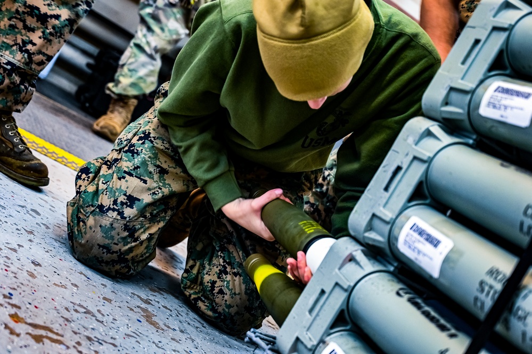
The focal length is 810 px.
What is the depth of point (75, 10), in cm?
228.8
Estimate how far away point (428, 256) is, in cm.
137.7
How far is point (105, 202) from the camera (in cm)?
202.1
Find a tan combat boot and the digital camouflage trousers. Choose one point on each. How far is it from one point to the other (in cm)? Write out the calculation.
Tan combat boot: pixel (181, 220), depth ≈ 232.7 cm
Digital camouflage trousers: pixel (148, 207), depth ≈ 203.0 cm
Gap in the image plane ≈ 7.3 cm
Depth gap = 232.7 - 203.0 = 29.7 cm
Straight-line distance = sqrt(gap in the image plane^2 + depth gap^2) = sqrt(7.3^2 + 29.7^2) = 30.6 cm
